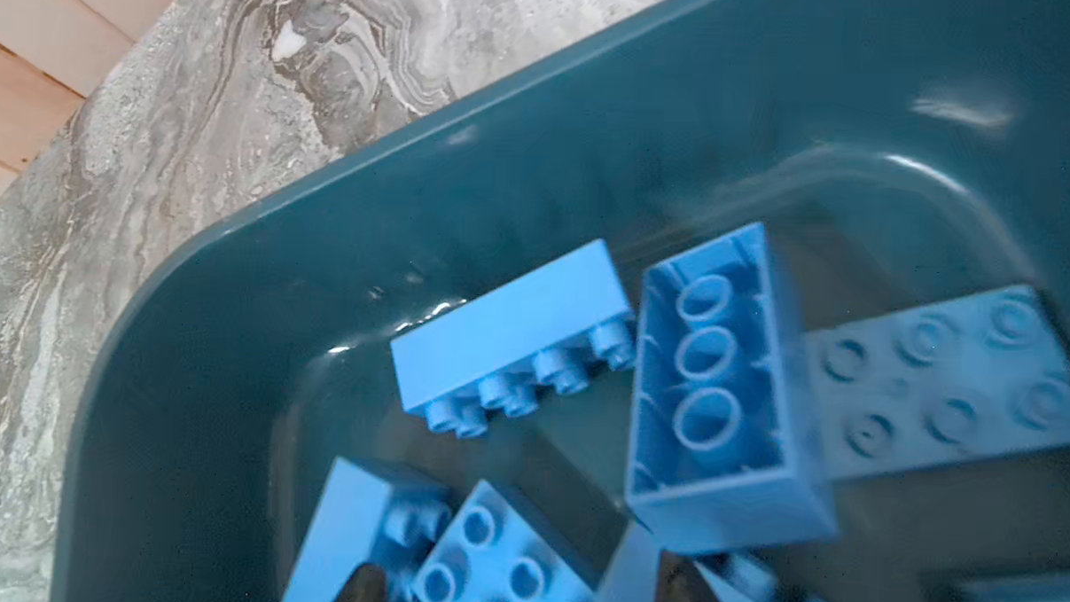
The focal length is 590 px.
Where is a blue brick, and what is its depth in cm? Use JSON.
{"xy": [724, 451], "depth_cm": 11.1}
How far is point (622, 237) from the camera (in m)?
0.177
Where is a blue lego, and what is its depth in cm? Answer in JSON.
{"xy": [511, 344], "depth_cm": 15.0}
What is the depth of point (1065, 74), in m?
0.109
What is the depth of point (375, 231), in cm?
16.3
